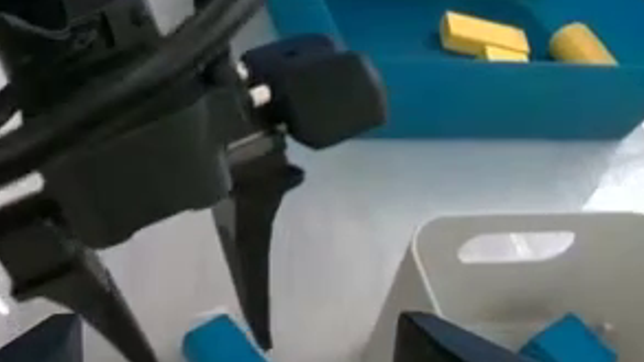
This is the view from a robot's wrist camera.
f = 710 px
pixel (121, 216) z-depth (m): 0.182
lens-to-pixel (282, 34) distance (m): 0.497
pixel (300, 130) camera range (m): 0.241
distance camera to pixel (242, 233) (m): 0.257
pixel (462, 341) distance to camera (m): 0.099
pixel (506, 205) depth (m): 0.450
